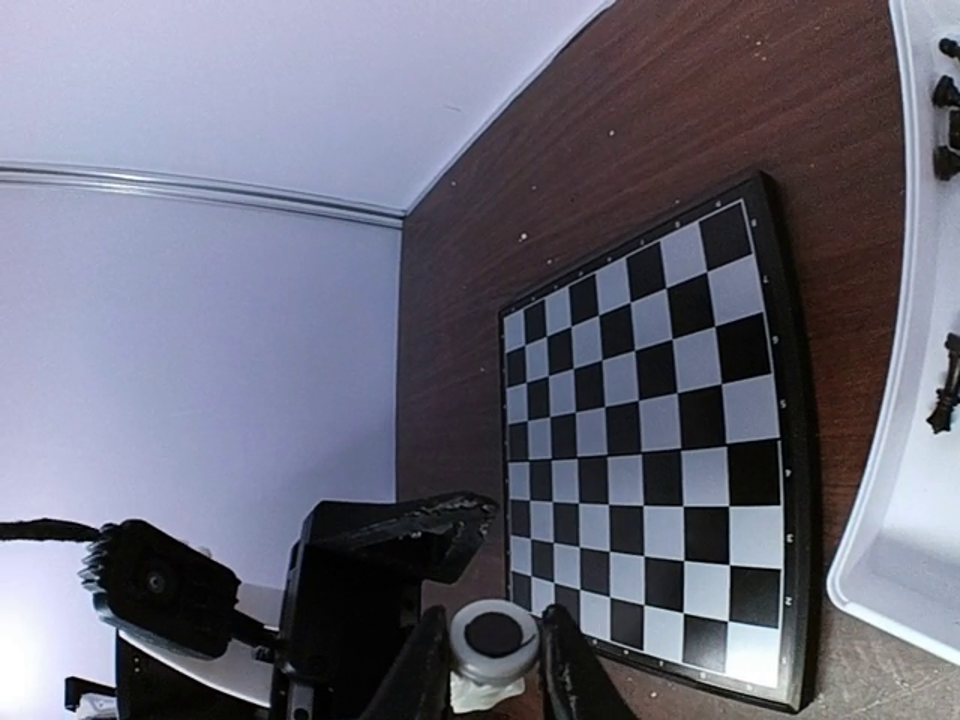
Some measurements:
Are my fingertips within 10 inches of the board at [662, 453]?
yes
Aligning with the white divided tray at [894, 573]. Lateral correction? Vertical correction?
right: 7.0 inches, down: 2.6 inches
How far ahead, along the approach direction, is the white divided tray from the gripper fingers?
1.8 inches
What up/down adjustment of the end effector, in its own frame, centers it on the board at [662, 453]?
down: 3.1 inches
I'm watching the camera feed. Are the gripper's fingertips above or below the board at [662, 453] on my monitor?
below
